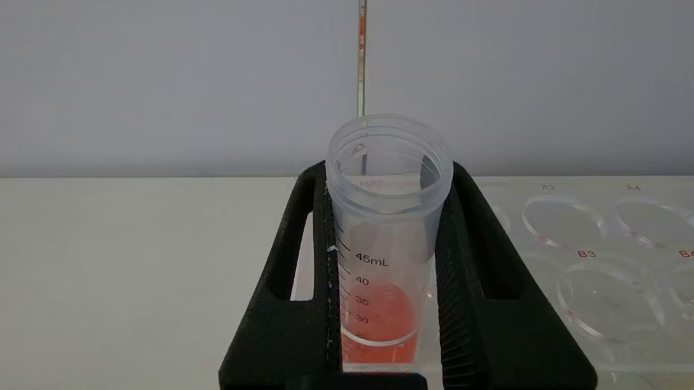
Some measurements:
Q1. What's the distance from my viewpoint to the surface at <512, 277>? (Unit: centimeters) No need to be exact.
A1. 9 centimeters

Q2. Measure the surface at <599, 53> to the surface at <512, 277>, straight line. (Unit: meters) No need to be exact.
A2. 0.23 meters

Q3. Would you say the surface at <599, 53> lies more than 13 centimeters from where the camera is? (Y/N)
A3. Y

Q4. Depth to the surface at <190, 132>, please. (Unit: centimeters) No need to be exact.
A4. 28 centimeters

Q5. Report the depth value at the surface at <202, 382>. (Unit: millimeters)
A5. 180 millimeters

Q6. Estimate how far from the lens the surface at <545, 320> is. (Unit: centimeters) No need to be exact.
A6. 8 centimeters

